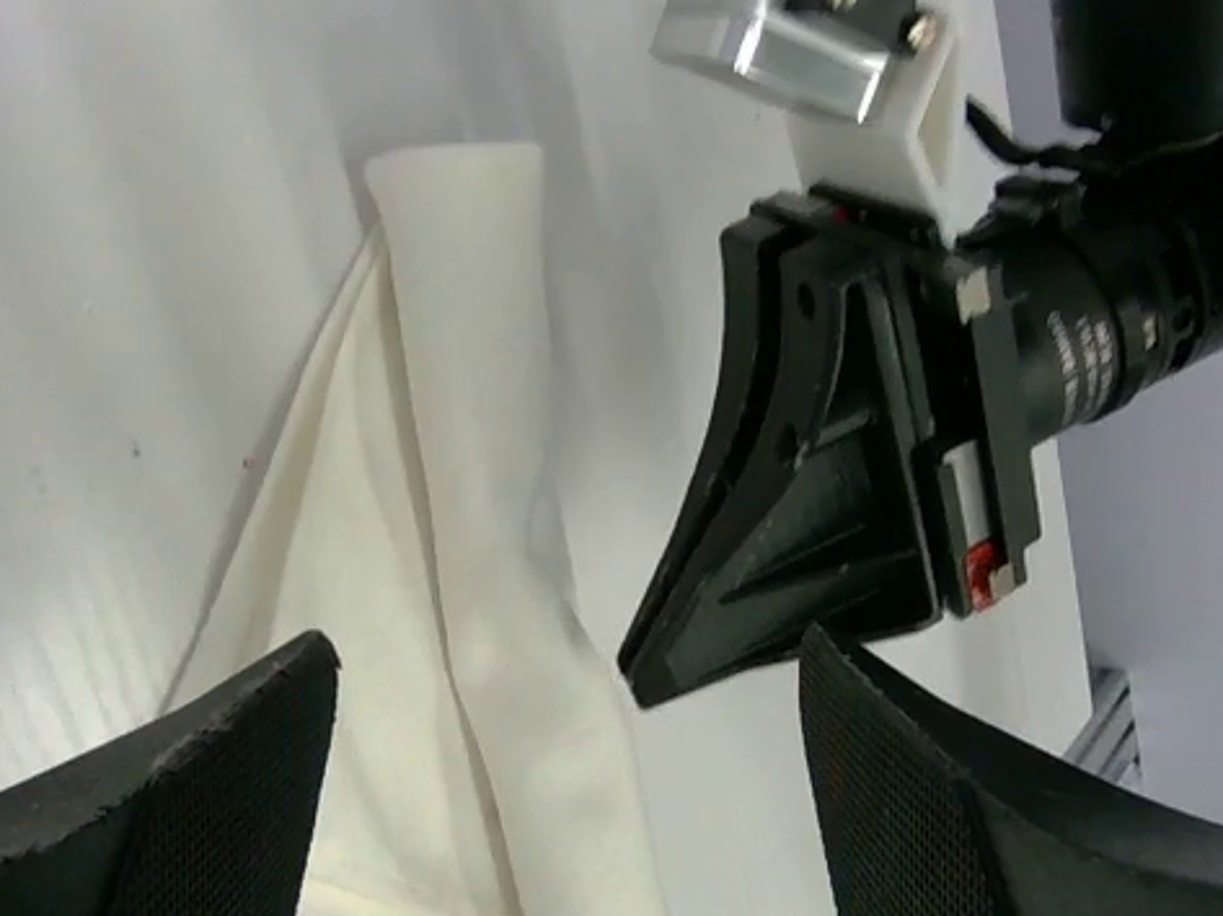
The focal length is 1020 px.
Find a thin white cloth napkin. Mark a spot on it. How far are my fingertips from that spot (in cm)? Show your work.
Where the fingertips would meet: pixel (556, 649), depth ≈ 14.9 cm
Thin white cloth napkin: pixel (482, 816), depth ≈ 32.3 cm
Ahead = object depth - fingertip depth = 32.3 - 14.9 = 17.4 cm
Right of the fingertips ≈ -2.6 cm
Down from the fingertips ≈ 7.5 cm
Total distance = √(ahead² + right² + down²) = √(17.4² + (-2.6)² + 7.5²) = 19.1 cm
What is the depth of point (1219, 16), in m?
0.208
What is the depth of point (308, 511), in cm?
28.1
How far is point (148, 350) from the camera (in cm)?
25.0
